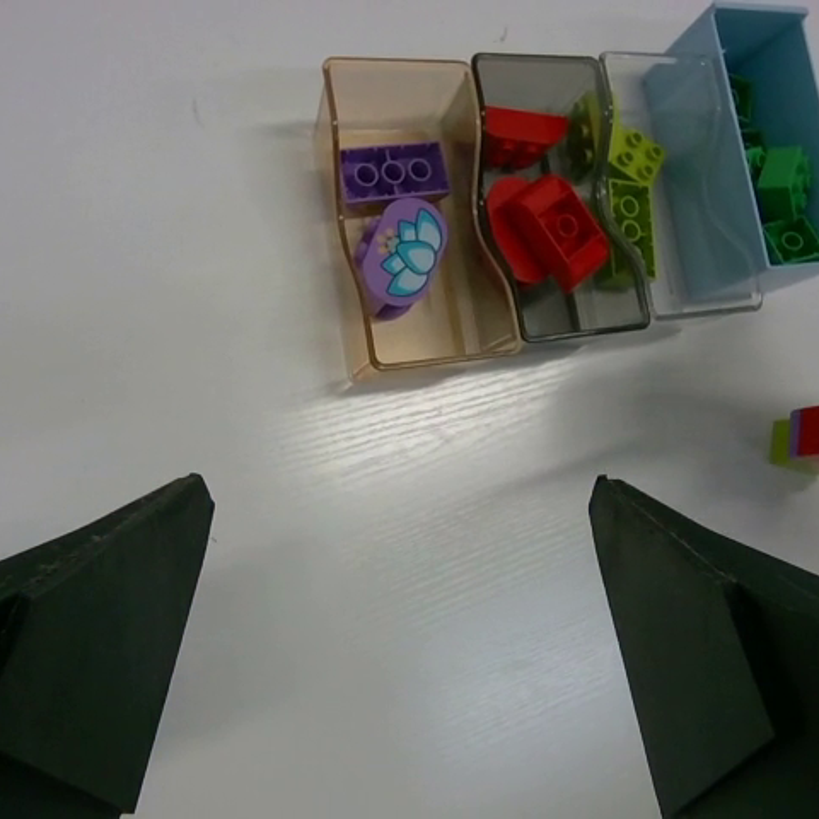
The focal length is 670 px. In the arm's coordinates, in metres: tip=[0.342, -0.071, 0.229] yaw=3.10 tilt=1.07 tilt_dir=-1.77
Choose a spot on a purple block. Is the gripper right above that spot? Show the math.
Purple block: at (381, 174)
Spot straight below the gripper: (298, 517)
Gap right in the image: about 0.037 m
Gap up in the image: about 0.190 m
Image right, in the arm's axes = (cos(yaw), sin(yaw)) = (cos(3.10), sin(3.10)) = (-0.999, 0.042)
Image up, in the arm's axes = (-sin(yaw), cos(yaw)) = (-0.042, -0.999)
Move = gap right * image right + gap up * image up = 0.037 * (-0.999, 0.042) + 0.190 * (-0.042, -0.999) = (-0.045, -0.188) m
Goal = tip + move = (0.342, -0.071) + (-0.045, -0.188) = (0.297, -0.259) m
Length of the move = sqrt((-0.045)^2 + (-0.188)^2) = 0.193 m
Lined up (within 0.02 m)? 0.193 >= 0.02, so no
